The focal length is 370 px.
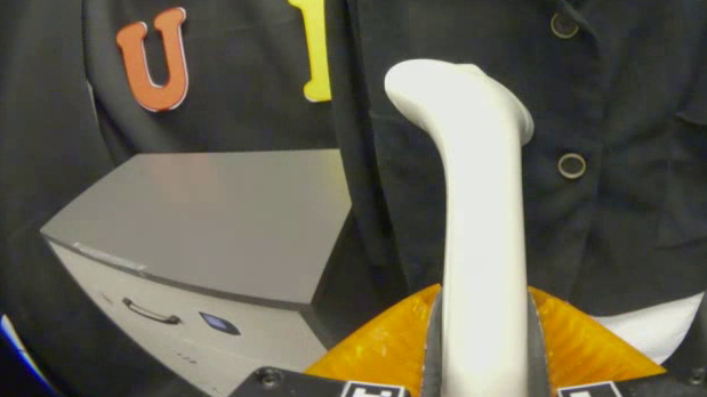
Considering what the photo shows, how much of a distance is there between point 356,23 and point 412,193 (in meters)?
0.17

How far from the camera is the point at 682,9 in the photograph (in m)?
0.16

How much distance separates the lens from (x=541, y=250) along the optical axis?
0.956 ft

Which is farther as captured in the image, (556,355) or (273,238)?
(273,238)

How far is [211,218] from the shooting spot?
0.44 m

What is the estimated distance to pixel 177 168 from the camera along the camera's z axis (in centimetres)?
59.8

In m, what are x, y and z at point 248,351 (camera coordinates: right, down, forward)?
(-0.136, 0.196, 0.368)

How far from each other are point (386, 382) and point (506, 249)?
0.07 m

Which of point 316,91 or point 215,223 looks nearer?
point 215,223

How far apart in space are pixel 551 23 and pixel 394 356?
0.25m

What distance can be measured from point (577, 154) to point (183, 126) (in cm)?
98.4

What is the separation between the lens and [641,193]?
9.47 inches

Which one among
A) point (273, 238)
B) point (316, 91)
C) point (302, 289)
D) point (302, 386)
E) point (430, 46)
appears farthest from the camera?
point (316, 91)

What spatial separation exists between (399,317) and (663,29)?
0.29 meters

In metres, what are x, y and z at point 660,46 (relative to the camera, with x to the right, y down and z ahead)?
(0.222, -0.130, 0.180)

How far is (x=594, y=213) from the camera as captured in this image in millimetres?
262

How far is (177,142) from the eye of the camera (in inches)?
38.52

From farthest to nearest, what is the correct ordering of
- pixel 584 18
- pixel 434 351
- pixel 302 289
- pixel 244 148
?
pixel 244 148 → pixel 302 289 → pixel 584 18 → pixel 434 351

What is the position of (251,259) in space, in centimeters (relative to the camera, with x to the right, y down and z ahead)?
(-10.6, 7.1, 35.7)

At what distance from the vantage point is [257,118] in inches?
34.38

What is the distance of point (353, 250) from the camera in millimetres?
393

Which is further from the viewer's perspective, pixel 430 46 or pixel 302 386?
pixel 430 46

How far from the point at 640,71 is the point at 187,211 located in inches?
20.89
